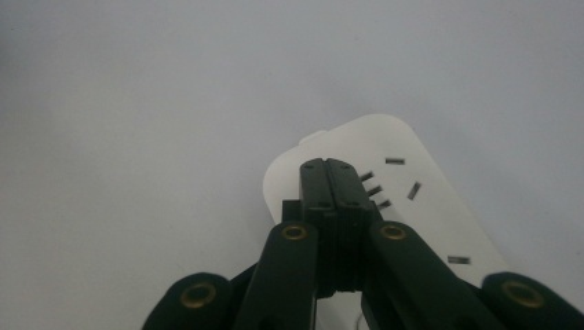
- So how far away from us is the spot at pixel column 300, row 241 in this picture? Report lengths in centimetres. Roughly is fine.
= 7
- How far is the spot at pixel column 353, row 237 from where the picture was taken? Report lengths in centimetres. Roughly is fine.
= 7
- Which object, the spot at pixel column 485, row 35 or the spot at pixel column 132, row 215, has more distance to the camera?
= spot at pixel column 485, row 35
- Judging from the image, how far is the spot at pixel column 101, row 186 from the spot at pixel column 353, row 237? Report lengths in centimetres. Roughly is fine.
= 14
